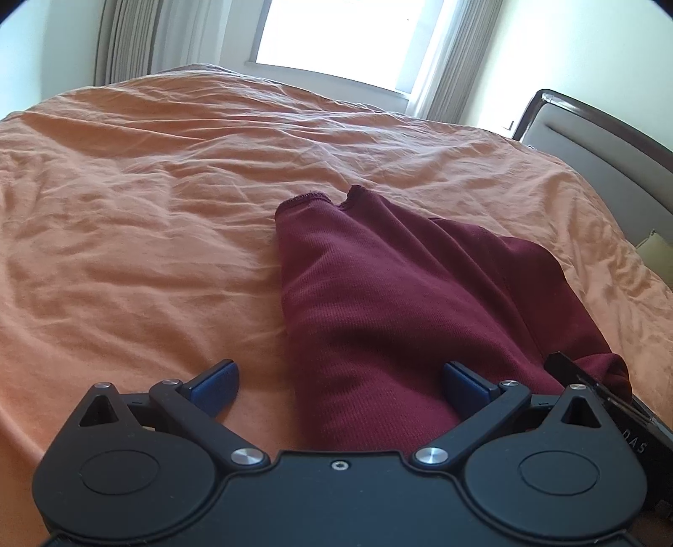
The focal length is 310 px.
Of the orange bedspread at x=147, y=189 and the dark red knit garment at x=378, y=294, nearest the camera position is the dark red knit garment.
In this image, the depth of the spot at pixel x=568, y=325 is roughly 19 cm.
The Euclidean distance from the spot at pixel x=392, y=181 to the dark red knit garment at x=378, y=294 measures 27 cm.
A string stretched from the spot at pixel x=560, y=200 to the orange bedspread at x=147, y=189 would measure 71 cm.
Taking depth into account, the spot at pixel x=223, y=161 and the spot at pixel x=290, y=38 are 278 cm apart.
Between the spot at pixel x=417, y=50 and the spot at pixel x=560, y=200, the nearer to the camera turns out to be the spot at pixel x=560, y=200.
Judging by eye, the spot at pixel x=409, y=49 is 233 cm from the camera.
